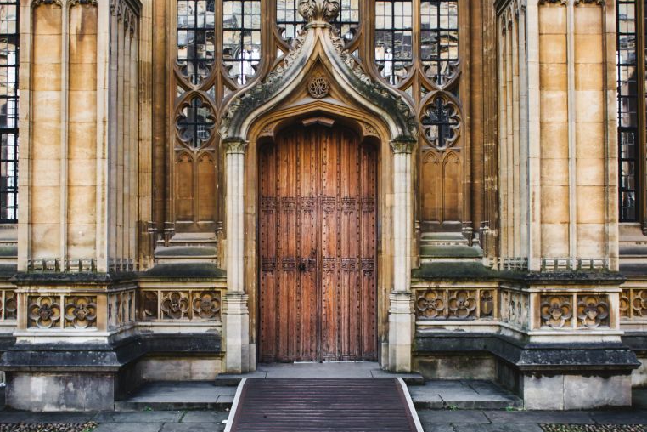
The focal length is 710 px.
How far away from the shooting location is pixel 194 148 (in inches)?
460

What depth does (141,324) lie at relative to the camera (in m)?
11.1

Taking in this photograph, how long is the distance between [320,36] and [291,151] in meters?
1.91

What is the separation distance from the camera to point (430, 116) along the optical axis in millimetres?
11801

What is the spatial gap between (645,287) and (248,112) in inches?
270

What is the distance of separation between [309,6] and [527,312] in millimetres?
5734

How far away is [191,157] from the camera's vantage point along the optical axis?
11.7 m

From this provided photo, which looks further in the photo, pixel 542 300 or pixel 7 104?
pixel 7 104

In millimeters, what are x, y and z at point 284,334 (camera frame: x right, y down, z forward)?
(-640, 1961, 11729)

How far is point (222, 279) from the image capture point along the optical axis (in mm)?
11205

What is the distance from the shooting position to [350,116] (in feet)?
37.2

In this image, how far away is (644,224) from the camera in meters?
11.7

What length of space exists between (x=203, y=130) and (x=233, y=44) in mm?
1534

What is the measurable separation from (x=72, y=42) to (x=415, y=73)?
17.5 ft

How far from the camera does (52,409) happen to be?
9476 mm

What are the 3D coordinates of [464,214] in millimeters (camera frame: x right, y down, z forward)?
(2292, -20, 11588)

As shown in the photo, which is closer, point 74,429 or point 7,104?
point 74,429

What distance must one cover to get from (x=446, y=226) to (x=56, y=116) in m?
6.20

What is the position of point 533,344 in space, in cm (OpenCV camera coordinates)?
(288, 177, 972)

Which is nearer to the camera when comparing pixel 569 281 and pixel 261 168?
pixel 569 281

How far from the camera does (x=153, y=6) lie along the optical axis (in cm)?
1171
